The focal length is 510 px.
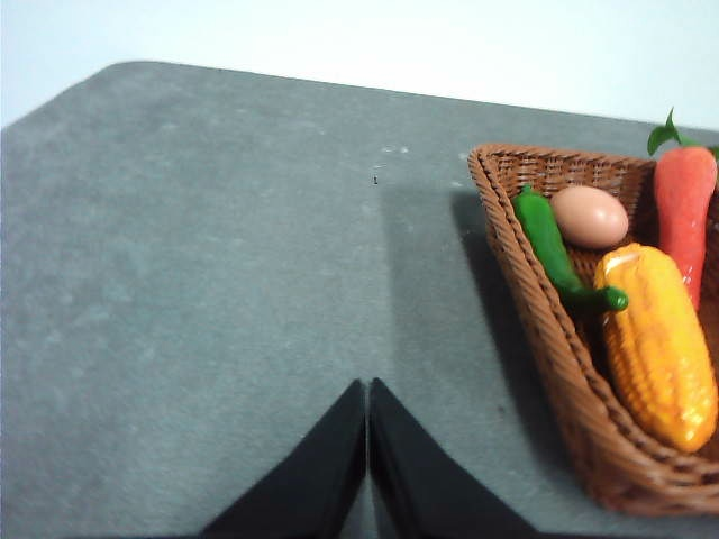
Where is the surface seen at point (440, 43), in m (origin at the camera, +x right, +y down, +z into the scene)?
(0.095, -0.297, 0.669)

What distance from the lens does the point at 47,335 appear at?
0.899 feet

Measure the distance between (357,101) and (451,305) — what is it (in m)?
0.399

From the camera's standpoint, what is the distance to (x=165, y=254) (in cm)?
34.4

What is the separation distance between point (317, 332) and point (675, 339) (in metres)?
0.185

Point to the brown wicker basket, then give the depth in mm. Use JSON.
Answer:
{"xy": [539, 294], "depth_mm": 248}

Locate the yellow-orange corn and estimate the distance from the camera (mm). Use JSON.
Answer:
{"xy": [657, 344], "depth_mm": 246}

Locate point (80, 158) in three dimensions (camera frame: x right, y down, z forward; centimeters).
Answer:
(-24.6, -9.5, 43.8)

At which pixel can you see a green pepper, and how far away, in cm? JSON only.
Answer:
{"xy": [551, 247], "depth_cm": 33.9}

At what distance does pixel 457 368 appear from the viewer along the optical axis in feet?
0.953

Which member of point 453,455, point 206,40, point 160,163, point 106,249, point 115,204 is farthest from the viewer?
point 206,40

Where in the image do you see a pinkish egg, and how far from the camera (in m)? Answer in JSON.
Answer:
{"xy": [589, 216], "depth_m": 0.370}

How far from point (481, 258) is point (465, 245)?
0.020 metres

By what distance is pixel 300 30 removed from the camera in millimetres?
660

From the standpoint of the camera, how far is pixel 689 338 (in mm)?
244

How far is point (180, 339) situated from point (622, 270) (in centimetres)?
25.5

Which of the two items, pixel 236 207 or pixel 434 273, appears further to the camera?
pixel 236 207

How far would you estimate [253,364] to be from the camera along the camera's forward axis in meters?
0.274

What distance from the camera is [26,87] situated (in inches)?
27.21

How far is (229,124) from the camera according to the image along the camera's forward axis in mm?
541

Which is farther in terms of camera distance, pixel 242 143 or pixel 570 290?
pixel 242 143
